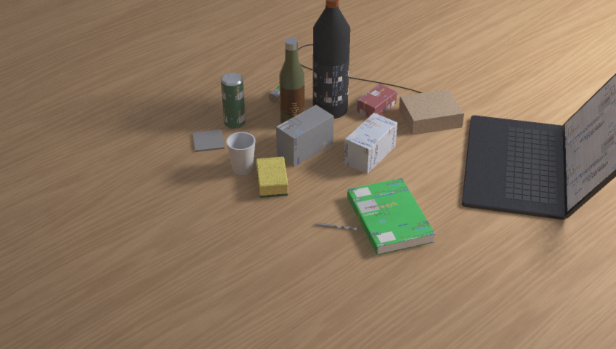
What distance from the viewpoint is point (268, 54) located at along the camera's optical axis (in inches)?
96.45

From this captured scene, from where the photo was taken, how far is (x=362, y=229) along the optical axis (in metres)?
1.924

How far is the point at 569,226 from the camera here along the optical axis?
193.1cm

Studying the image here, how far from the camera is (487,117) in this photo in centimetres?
220.9

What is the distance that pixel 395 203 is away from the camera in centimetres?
195.1

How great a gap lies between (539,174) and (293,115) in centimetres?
59.4

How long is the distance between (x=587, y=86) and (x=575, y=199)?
0.511 metres

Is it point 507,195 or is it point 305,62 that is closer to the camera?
point 507,195

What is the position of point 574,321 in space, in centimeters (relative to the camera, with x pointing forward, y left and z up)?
(173.0, -51.3, -28.2)

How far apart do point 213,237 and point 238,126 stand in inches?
14.89

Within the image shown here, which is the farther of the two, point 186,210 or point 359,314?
point 186,210

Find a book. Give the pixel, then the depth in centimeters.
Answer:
(390, 216), 191.9 centimeters

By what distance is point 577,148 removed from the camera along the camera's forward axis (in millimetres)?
2048

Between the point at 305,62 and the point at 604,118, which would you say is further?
the point at 305,62

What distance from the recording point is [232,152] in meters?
2.015

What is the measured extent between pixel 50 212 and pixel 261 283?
51.4 centimetres

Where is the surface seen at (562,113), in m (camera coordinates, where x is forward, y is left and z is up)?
(2.241, -0.636, 0.151)

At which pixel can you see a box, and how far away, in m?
[304, 135], 2.052 m

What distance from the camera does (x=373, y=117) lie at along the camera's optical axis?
210.7 cm
